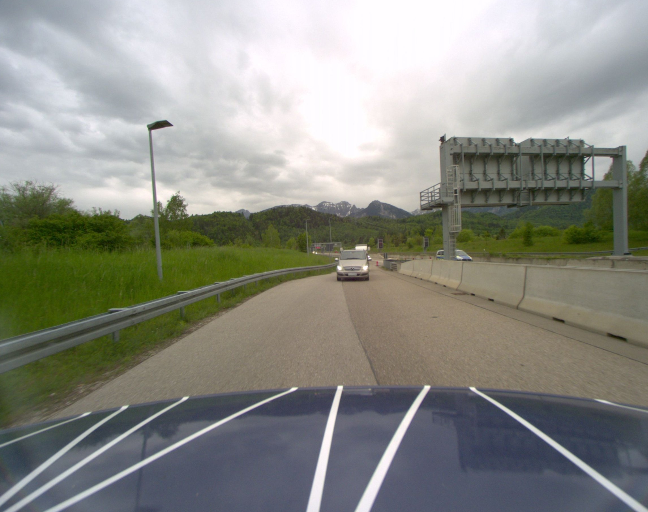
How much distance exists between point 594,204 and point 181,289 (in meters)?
66.5

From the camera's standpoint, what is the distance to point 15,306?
18.5 feet

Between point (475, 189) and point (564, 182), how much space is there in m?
7.39

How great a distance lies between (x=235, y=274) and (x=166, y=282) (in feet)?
16.5

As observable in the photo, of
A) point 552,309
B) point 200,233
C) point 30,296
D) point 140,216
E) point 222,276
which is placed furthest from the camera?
point 140,216

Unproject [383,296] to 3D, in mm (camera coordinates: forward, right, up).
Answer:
(9737, 2308, -1555)

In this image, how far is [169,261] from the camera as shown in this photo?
1390 cm

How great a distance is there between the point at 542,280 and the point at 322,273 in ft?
55.6

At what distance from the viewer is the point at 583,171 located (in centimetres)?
1890

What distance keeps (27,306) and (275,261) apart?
16.9 metres

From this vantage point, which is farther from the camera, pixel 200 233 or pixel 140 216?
pixel 140 216

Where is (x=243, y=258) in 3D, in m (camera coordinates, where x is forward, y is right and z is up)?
(20.47, -6.15, -0.21)

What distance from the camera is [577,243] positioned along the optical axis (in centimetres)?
4391

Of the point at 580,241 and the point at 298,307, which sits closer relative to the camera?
the point at 298,307

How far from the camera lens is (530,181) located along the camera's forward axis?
731 inches

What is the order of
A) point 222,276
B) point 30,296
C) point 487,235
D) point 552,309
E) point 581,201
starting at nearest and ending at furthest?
point 552,309
point 30,296
point 222,276
point 581,201
point 487,235

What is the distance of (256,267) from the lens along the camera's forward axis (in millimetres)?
18418

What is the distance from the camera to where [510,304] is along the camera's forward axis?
6.74 meters

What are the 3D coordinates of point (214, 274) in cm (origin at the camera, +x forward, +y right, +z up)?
(1379, -563, -97)

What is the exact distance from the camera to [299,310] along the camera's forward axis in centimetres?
792

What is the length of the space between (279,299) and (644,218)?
52804 millimetres

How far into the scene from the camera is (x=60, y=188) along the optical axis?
15.6 meters
